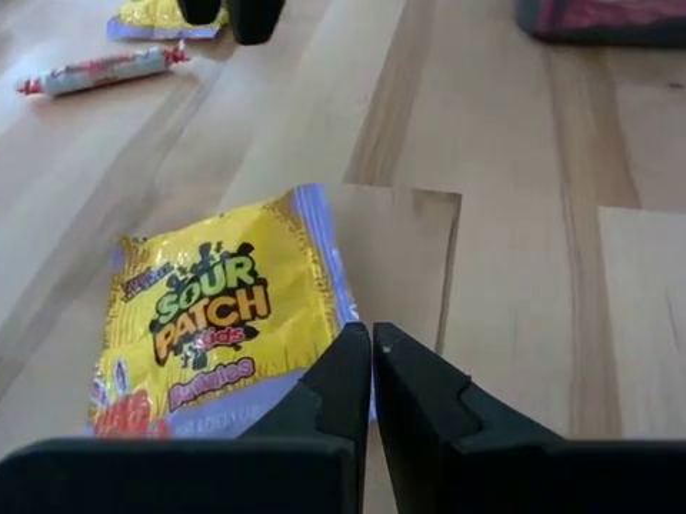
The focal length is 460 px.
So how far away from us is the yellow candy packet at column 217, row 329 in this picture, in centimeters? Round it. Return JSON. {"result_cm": 13}
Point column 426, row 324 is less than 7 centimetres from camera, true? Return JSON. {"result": false}
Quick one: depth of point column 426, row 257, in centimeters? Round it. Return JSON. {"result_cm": 15}
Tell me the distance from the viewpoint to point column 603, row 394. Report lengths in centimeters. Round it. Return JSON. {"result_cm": 12}
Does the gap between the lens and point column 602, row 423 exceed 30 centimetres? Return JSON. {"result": false}
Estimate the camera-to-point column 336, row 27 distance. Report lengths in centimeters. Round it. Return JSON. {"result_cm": 25}
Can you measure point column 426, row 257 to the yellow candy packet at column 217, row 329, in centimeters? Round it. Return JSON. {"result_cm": 7}
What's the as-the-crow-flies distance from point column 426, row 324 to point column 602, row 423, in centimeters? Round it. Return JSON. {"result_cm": 5}
